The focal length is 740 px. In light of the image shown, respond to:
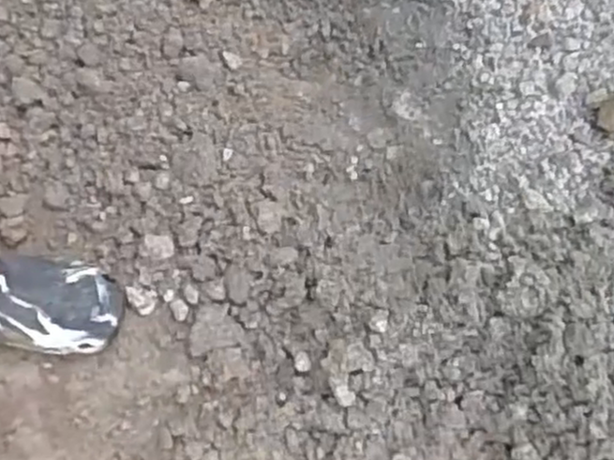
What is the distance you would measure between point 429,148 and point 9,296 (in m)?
0.487

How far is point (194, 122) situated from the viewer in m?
0.875

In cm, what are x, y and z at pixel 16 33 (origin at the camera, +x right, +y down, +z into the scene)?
(-34.6, -23.4, 89.1)

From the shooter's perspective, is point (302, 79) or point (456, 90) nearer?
point (456, 90)

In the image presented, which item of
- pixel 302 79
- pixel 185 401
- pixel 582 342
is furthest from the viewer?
pixel 302 79

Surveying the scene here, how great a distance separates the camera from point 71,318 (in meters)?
0.815

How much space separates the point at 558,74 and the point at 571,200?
0.157 metres

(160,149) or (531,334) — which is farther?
(160,149)

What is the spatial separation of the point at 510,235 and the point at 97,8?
548 mm

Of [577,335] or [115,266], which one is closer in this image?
[577,335]

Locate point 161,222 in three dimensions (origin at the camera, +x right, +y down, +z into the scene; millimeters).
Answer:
(-172, -8, 884)

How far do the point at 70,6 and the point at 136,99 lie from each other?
0.139 metres

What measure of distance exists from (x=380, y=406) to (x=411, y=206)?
8.76 inches

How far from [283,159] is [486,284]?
0.951 ft

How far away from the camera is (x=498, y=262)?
77.8cm

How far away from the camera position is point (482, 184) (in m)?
0.800

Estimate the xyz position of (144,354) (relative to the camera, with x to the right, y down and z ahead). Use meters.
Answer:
(-0.187, 0.144, 0.860)

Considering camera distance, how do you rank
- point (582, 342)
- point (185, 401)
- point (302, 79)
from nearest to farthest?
point (582, 342)
point (185, 401)
point (302, 79)

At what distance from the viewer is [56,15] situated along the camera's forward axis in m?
0.888

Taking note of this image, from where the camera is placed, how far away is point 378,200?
0.856 m

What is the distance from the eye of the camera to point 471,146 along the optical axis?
0.817m

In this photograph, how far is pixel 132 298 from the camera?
0.865m

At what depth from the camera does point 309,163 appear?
0.890 m
